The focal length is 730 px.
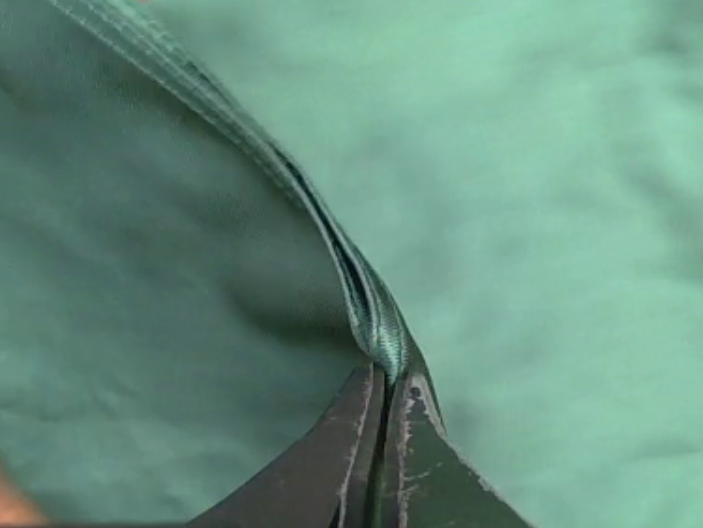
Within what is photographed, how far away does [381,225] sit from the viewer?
0.23 m

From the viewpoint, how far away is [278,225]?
0.22 m

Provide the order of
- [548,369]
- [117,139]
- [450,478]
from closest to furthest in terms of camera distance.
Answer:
1. [450,478]
2. [117,139]
3. [548,369]

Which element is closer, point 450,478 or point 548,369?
point 450,478

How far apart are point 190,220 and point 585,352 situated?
135mm

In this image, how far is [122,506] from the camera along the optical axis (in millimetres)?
233

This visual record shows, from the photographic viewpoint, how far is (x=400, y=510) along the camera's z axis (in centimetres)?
7.9

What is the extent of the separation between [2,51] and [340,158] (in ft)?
0.32

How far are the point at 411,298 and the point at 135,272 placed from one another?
0.277ft

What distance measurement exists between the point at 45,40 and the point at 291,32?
6.8 cm

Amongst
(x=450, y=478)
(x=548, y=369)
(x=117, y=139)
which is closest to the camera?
(x=450, y=478)

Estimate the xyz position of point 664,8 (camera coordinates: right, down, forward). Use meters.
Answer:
(0.105, -0.086, 0.234)

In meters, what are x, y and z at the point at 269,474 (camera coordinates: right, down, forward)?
(-0.010, 0.026, 0.092)

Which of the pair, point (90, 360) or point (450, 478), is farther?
point (90, 360)

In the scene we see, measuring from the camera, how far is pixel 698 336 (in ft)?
0.80

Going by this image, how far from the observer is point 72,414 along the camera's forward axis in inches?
9.05

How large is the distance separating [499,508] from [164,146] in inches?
6.55

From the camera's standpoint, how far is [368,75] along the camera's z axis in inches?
9.00

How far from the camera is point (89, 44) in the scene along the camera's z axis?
0.21 m

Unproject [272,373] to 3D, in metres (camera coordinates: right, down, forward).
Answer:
(-0.024, 0.034, 0.229)

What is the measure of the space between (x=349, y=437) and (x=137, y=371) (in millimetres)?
141

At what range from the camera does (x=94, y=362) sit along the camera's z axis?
22.9 cm
